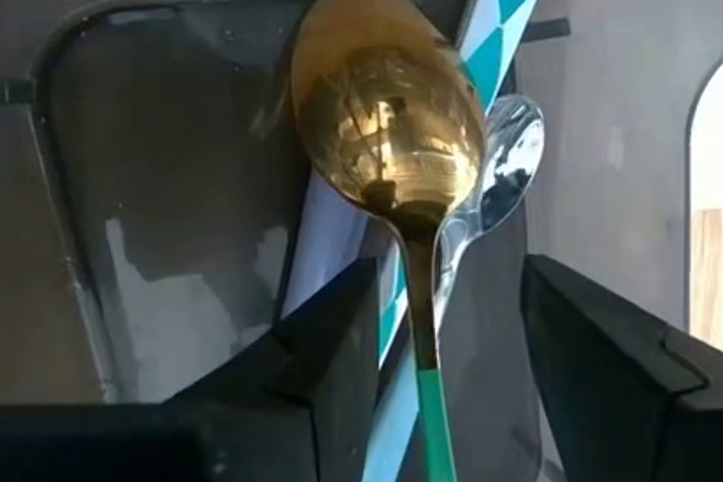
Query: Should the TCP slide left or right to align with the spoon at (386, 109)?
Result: Left
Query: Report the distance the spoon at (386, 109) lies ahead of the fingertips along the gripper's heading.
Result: 1 centimeter
